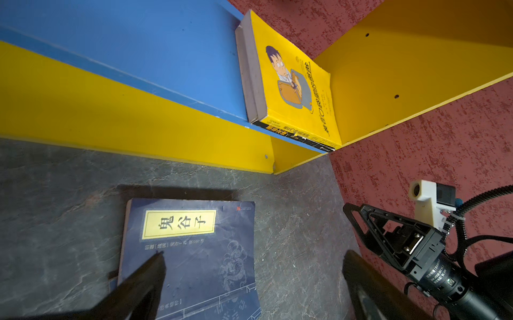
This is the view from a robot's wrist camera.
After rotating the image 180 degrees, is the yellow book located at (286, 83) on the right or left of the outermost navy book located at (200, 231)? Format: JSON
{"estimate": "left"}
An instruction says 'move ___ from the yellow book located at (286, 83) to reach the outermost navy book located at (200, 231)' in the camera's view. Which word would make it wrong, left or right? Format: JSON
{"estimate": "right"}
